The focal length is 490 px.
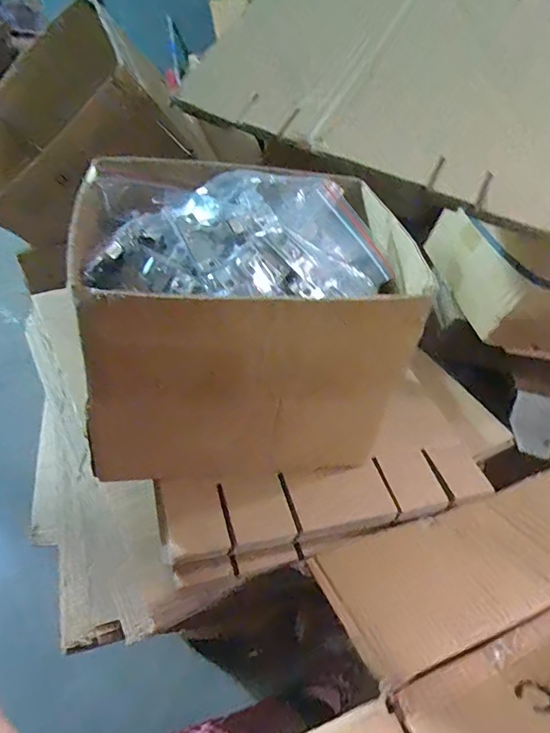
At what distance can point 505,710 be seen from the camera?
0.388 meters

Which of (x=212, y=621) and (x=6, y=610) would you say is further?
(x=6, y=610)

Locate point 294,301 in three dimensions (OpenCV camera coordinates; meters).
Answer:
(0.016, -0.052, 0.394)

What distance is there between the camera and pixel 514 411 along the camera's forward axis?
2.983 ft

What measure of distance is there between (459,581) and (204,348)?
13.98 inches

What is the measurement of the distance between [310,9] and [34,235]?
66.6 cm

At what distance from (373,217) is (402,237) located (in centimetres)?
6.6

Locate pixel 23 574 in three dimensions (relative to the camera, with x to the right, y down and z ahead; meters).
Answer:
(-0.612, 0.505, 1.203)

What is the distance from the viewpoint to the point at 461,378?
89.6 centimetres

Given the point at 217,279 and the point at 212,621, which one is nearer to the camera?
the point at 217,279

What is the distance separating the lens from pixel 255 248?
42.7 centimetres

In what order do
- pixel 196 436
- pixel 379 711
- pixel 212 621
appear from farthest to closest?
pixel 212 621 > pixel 196 436 > pixel 379 711

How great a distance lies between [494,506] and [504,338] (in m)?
0.319

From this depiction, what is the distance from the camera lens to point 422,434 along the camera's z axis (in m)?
0.650

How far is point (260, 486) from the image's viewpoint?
0.554m

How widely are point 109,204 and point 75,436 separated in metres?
0.315

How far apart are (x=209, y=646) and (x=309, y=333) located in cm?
91.8

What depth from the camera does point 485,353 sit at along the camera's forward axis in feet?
2.872

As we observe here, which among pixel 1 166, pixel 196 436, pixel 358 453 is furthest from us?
pixel 1 166

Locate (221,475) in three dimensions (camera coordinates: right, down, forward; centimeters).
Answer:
(-5.9, 12.0, 54.6)

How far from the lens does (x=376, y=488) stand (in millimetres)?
561

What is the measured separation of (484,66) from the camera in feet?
2.728

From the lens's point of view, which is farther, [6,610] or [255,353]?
[6,610]
